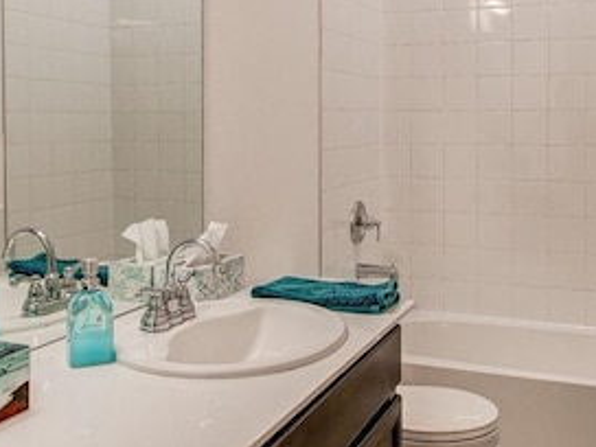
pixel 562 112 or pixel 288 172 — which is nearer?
pixel 288 172

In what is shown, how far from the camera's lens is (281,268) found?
105 inches

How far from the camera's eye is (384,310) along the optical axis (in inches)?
79.4

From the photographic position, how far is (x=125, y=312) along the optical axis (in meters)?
1.90

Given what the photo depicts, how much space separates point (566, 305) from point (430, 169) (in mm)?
824

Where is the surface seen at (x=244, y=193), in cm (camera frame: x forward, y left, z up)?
(241, 16, 9)

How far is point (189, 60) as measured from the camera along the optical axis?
2.08 meters

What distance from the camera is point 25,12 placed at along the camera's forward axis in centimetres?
157

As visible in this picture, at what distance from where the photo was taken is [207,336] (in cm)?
180

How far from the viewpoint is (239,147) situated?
93.4 inches

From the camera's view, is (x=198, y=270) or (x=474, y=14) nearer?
(x=198, y=270)

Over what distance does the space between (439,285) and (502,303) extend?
0.94ft

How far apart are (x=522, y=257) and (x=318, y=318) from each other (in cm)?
198

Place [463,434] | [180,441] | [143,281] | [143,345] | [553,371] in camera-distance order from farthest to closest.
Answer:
[553,371], [463,434], [143,281], [143,345], [180,441]

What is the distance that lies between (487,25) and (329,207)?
3.89 ft

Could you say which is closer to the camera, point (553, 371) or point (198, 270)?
point (198, 270)

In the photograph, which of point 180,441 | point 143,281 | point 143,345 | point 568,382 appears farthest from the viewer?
point 568,382

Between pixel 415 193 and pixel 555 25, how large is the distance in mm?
945

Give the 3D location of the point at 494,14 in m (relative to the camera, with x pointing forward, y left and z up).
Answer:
(3.57, -0.85, 0.92)

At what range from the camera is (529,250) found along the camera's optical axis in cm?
363

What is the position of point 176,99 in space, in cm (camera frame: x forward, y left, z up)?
(204, 31, 32)

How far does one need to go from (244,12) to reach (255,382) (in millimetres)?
1286

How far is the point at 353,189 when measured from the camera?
3.36 meters
